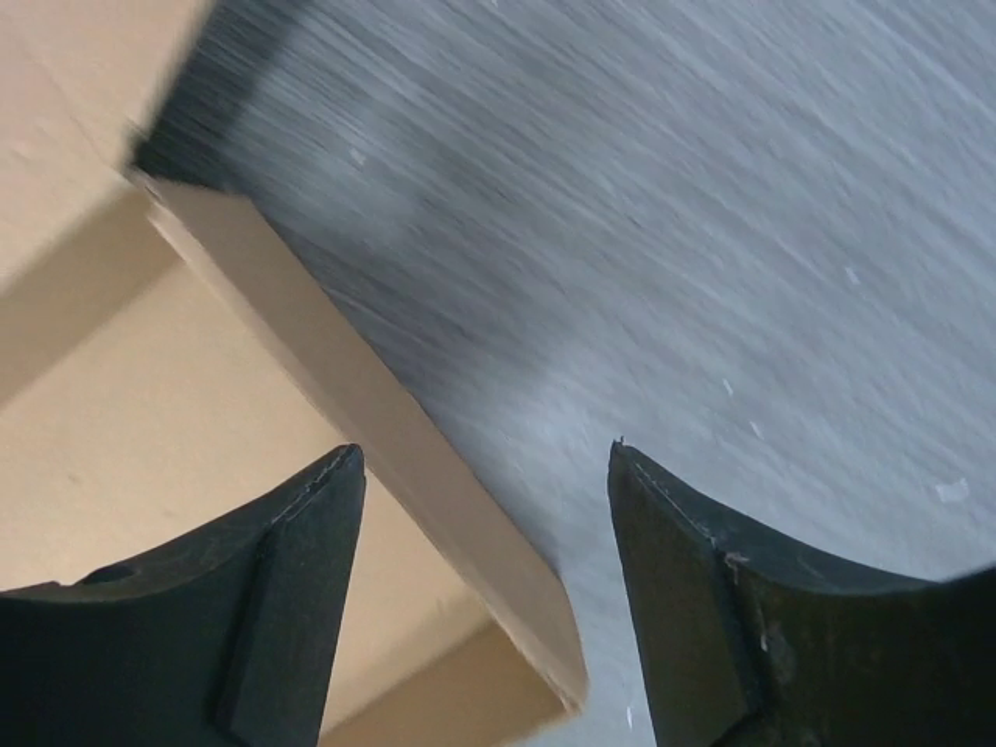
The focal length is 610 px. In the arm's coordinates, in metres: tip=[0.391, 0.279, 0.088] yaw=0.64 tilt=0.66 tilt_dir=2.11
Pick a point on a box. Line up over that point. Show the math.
Box: at (181, 366)
Spot straight below the gripper: (469, 388)
Error right in the picture ≈ -0.100 m
Error up in the picture ≈ 0.010 m
Picture right, in the arm's axes = (cos(yaw), sin(yaw)) = (cos(0.64), sin(0.64)) = (0.802, 0.597)
Picture up, in the arm's axes = (-sin(yaw), cos(yaw)) = (-0.597, 0.802)
Move = error right × picture right + error up × picture up = -0.100 × (0.802, 0.597) + 0.010 × (-0.597, 0.802) = (-0.086, -0.052) m
Target = tip + move = (0.391, 0.279) + (-0.086, -0.052) = (0.305, 0.227) m
Length of the move = √((-0.086)² + (-0.052)²) = 0.100 m
Lined up before moving (within 0.02 m)? 0.100 ≥ 0.02, so no
